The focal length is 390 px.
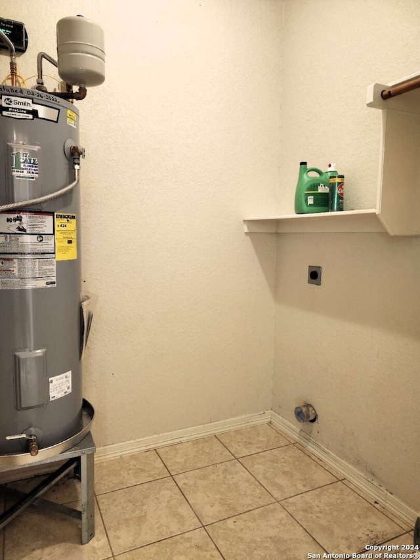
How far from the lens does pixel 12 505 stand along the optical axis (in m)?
1.64

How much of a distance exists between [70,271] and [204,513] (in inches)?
44.1

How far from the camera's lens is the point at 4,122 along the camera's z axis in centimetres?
117

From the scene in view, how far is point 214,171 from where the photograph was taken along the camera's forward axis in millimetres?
2090

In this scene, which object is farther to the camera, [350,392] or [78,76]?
[350,392]

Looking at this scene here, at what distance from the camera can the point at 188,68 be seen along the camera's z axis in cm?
196

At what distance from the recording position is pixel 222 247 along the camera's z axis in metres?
2.16

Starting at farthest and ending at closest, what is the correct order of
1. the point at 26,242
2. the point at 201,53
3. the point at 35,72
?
1. the point at 201,53
2. the point at 35,72
3. the point at 26,242

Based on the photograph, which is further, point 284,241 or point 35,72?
point 284,241

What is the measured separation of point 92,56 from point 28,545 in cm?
175

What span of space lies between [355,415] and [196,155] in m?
1.50

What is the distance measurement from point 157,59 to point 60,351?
1.45m

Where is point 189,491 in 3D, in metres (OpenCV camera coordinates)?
(-0.09, 0.95, 1.74)

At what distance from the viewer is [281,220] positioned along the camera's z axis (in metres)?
2.23

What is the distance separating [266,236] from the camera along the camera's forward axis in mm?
2285

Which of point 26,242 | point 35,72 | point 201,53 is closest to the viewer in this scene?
point 26,242

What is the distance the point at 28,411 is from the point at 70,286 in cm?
44

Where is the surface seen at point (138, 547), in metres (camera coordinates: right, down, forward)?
(-0.26, 0.98, 1.43)

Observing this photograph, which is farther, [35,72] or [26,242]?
[35,72]

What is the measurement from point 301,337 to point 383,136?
44.6 inches

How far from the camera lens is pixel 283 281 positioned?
2.28 metres

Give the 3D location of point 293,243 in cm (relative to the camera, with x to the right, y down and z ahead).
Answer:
(47, -21, 220)

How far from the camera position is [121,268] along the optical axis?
1.92 metres
